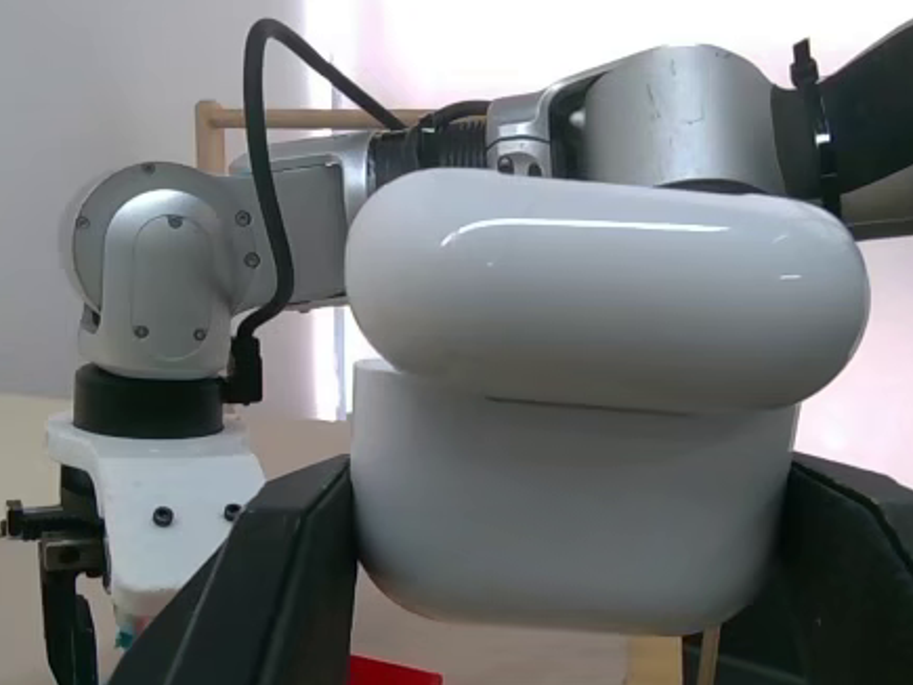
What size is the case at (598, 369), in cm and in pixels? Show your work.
Actual span ≈ 4.9 cm
Endpoints: (575, 629), (615, 184)
Span in pixels = √((615 - 575)² + (629 - 184)²) = 447 px
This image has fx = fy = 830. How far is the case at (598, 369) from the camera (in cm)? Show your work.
Distance = focal length · actual span / span in pixels = 830 · 4.9 / 447 = 9.1 cm
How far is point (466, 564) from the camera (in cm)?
9.1
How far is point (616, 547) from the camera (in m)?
0.090
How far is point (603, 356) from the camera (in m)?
0.076
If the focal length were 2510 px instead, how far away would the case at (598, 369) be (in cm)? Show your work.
Distance = focal length · actual span / span in pixels = 2510 · 4.9 / 447 = 27.5 cm
